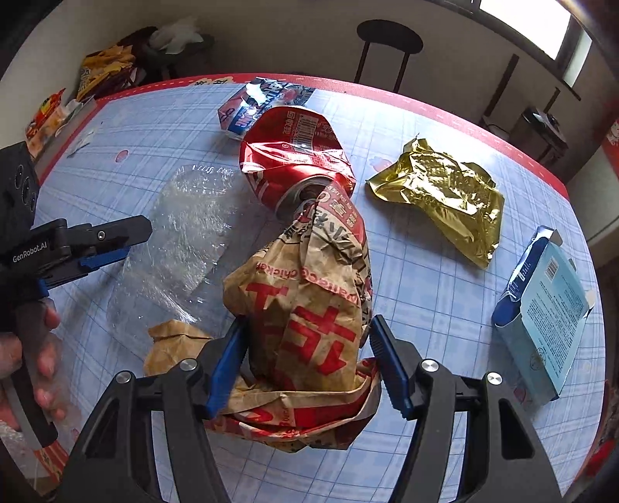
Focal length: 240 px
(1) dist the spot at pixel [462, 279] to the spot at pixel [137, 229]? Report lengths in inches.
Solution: Roughly 10.0 in
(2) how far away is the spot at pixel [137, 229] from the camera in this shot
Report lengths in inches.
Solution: Roughly 5.0 in
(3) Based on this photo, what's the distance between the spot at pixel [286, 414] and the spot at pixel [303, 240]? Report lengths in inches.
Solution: Roughly 2.7 in
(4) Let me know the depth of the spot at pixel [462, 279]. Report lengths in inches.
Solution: Roughly 6.9 in
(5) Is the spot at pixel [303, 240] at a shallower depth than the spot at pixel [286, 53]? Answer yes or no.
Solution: Yes
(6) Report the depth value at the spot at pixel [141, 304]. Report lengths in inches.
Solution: Roughly 6.6 in
